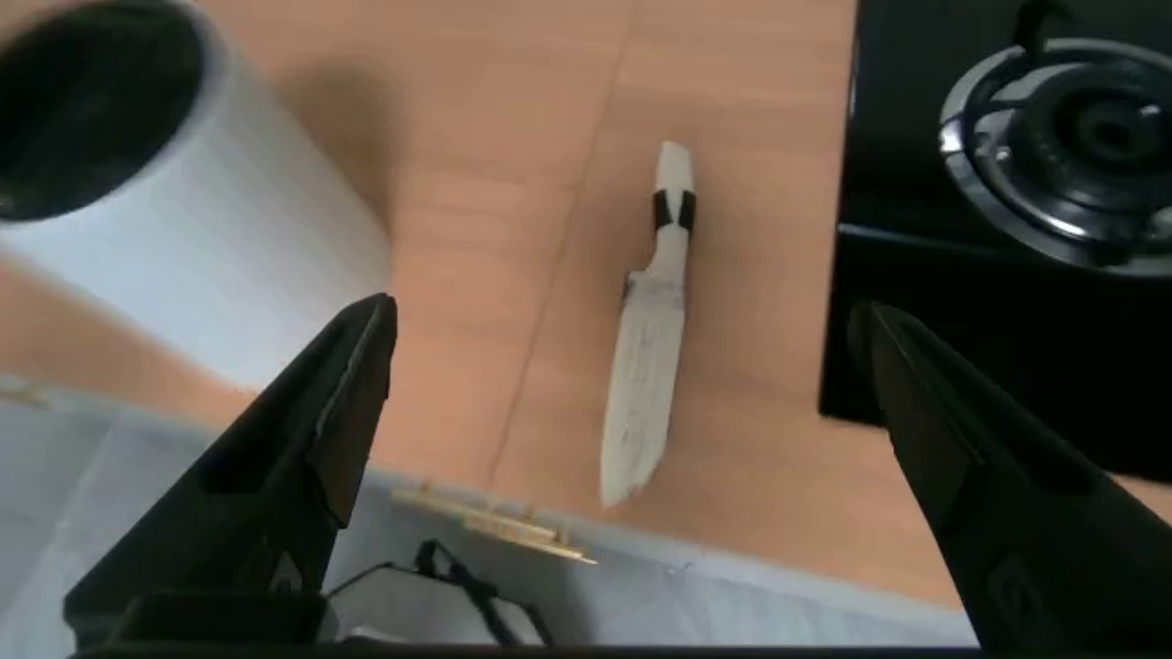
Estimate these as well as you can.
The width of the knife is 4.3 cm.
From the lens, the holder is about 27.5 cm away.
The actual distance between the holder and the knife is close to 28.0 cm.
